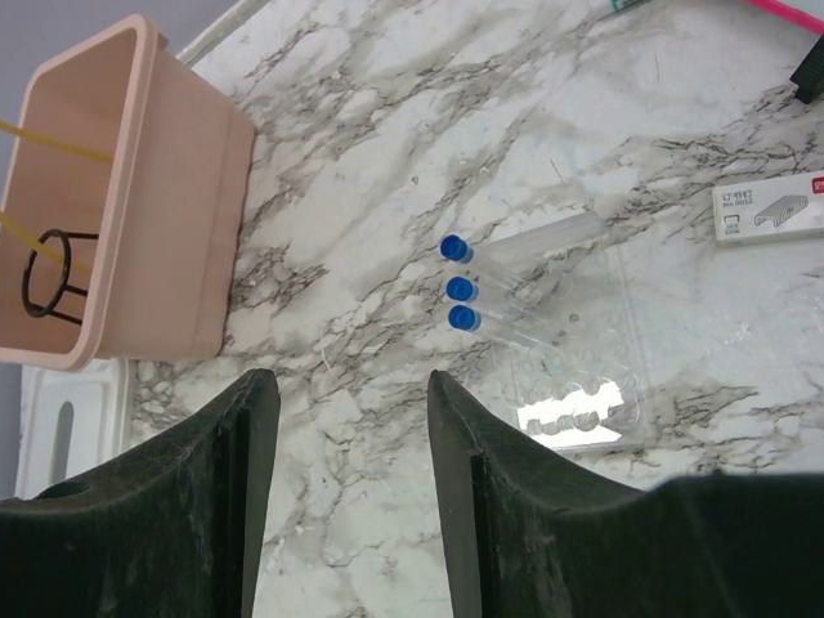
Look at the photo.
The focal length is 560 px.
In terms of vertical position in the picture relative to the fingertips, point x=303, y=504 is further down.
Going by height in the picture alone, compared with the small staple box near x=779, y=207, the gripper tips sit lower.
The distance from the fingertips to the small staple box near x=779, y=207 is 260 millimeters.
